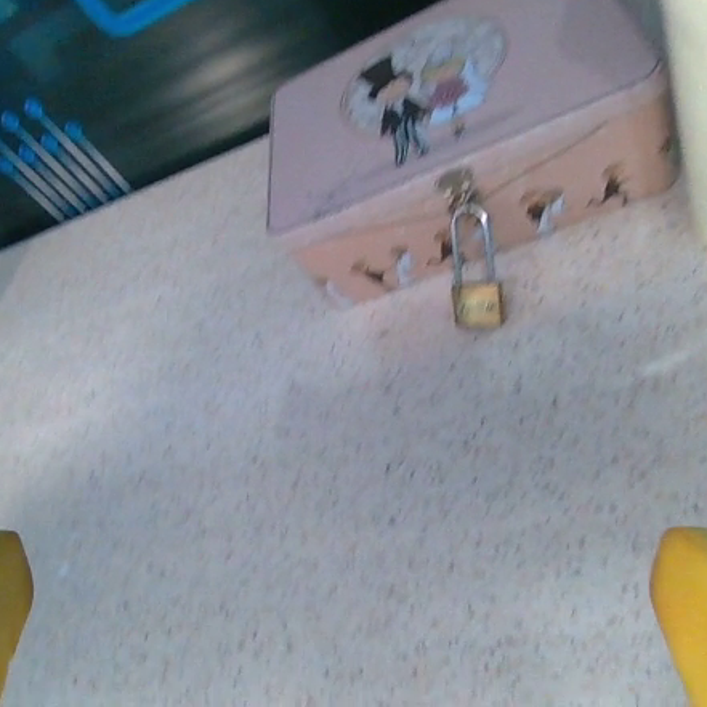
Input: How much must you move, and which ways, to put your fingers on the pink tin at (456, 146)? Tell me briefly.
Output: Estimate: 7.0 centimetres right, 0.6 centimetres up and 30.3 centimetres forward.
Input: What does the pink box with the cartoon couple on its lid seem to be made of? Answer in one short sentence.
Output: It seems to be made of thin painted metal.
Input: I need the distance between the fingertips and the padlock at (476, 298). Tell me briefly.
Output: 30.3 centimetres, roughly.
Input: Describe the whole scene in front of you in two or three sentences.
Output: A pink box with a cartoon couple on its lid sits on a pale, speckled surface, with a brass-coloured padlock hanging from its front clasp. Behind it is a dark area with bright blue lines and dots. The yellow tips of my gripper show at the lower left and right edges.
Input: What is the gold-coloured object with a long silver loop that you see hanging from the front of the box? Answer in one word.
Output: Padlock
